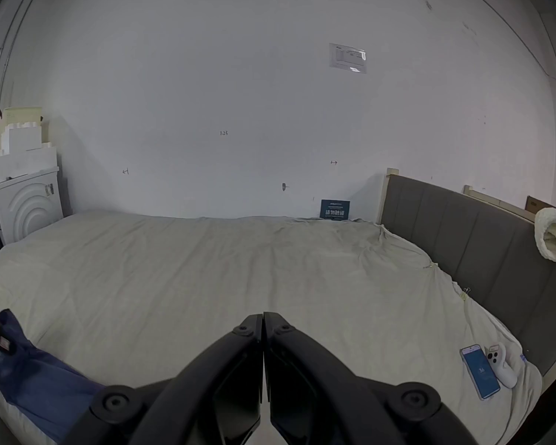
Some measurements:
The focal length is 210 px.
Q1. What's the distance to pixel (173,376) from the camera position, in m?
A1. It's 0.282 metres away.

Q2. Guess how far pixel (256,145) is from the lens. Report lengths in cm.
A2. Depth: 107.8 centimetres.

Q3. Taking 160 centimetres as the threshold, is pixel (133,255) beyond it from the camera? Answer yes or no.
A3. No.

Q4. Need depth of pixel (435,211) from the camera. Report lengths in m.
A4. Close to 0.682 metres.

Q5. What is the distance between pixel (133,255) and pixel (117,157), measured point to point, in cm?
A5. The distance is about 80.7 centimetres.

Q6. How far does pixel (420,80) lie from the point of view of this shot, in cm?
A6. 96.7 centimetres.

